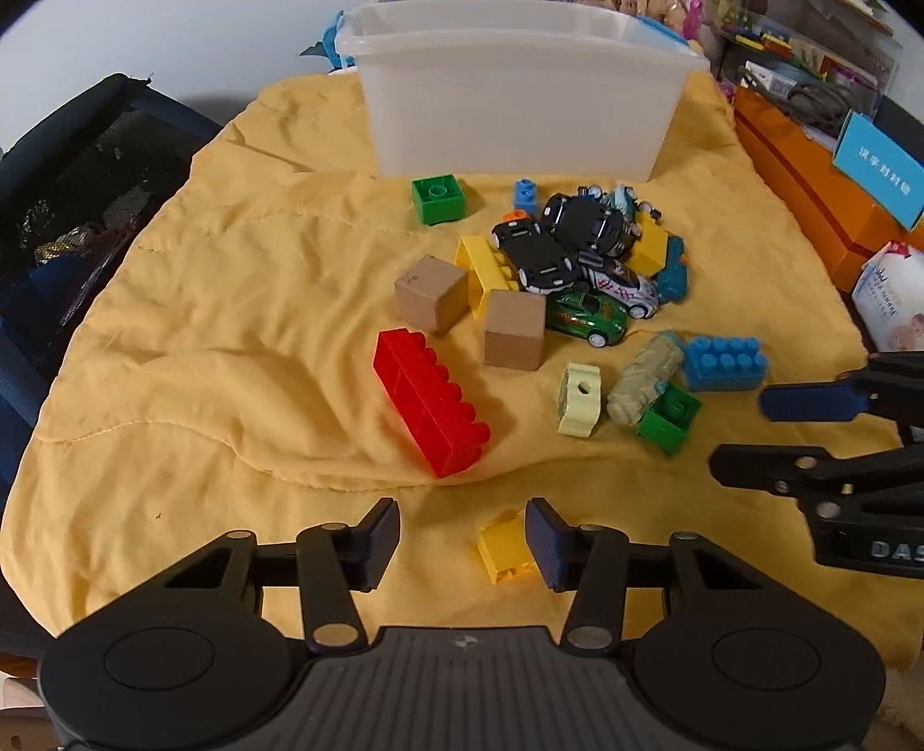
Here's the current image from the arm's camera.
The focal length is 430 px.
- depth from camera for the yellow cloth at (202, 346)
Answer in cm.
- ~23.9 cm
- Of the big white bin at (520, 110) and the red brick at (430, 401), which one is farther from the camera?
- The big white bin
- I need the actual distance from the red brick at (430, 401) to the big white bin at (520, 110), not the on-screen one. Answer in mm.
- ~238 mm
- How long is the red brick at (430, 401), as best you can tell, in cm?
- ~7.8 cm
